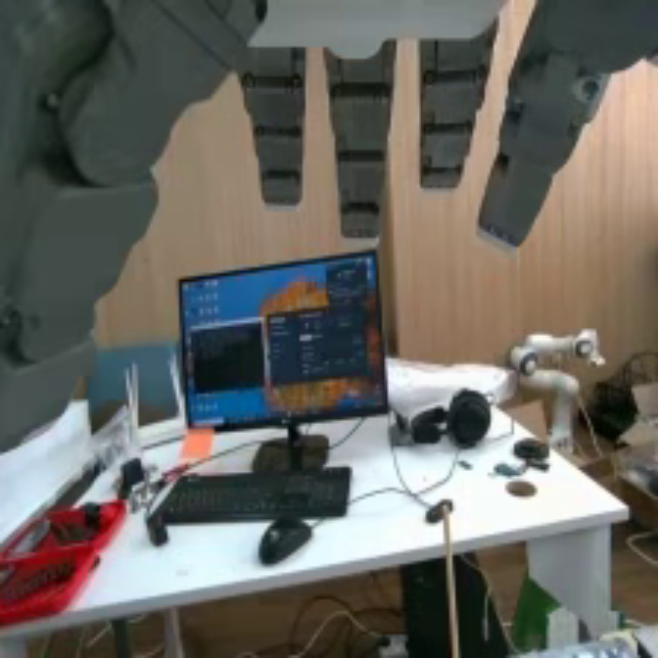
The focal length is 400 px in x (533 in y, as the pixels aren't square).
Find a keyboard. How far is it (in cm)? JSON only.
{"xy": [292, 494], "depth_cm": 90.0}
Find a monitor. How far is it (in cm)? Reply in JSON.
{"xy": [292, 345], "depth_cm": 106.7}
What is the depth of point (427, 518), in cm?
78.7
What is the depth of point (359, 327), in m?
1.050
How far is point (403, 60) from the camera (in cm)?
244.4
